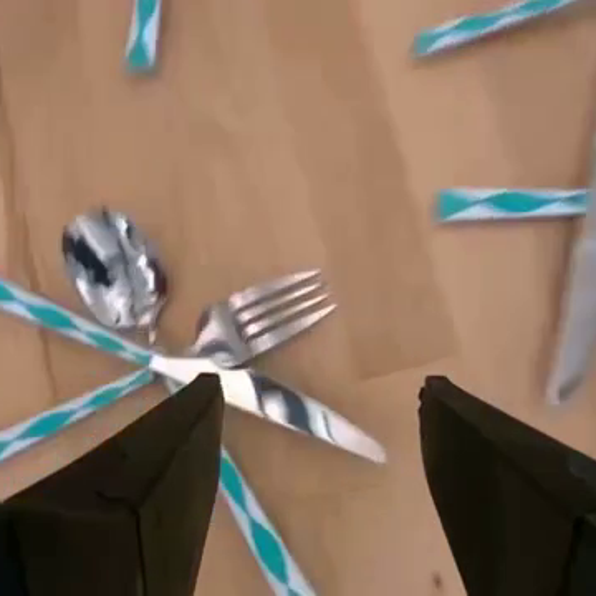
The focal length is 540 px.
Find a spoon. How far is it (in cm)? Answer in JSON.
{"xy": [111, 270], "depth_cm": 24.5}
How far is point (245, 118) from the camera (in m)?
0.26
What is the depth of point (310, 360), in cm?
24.6
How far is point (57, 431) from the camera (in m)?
0.25
